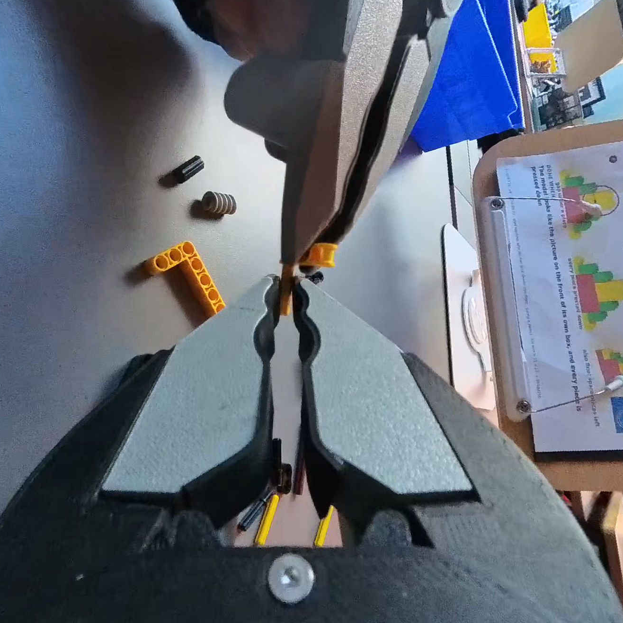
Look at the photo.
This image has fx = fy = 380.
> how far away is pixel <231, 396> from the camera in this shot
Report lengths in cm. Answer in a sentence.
In this image, the depth of pixel <231, 396> is roughly 8.1 cm.
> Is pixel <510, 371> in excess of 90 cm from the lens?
no
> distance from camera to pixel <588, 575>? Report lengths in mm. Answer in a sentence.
The range from the camera to pixel <588, 575> is 56 mm.
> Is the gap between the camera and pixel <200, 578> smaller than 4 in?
yes
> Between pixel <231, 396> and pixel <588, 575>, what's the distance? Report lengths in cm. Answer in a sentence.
A straight line from pixel <231, 396> to pixel <588, 575> would be 6.5 cm long.
